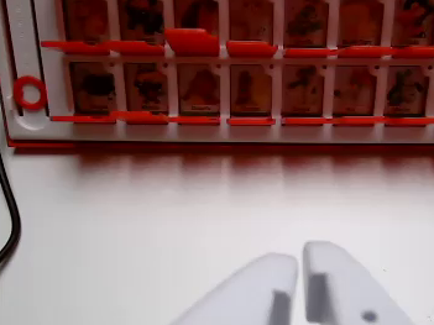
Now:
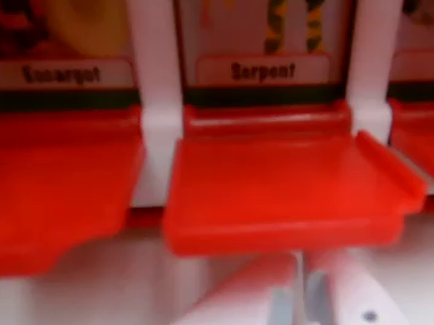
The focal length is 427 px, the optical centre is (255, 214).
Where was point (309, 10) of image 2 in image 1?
[312, 94]
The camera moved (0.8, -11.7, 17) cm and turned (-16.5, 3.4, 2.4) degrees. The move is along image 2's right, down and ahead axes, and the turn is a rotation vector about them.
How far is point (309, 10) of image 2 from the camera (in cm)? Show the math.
In image 1: (312, 94)
Lens distortion: small
With the camera's turn undone = (312, 94) rotated by (16.5, -3.4, -2.4) degrees = (284, -56)
Shift in y = -56 − 10 = -66 px
Pixels from centre = -56 − 214 = -270 px
Depth = (focal length × move down − pixels from centre × move ahead) / shift = (427 × (-11.7) − (-270) × 17) / (-66) = (-4995.9 − (-4590)) / (-66) = -405.9 / (-66) = 6.1 cm
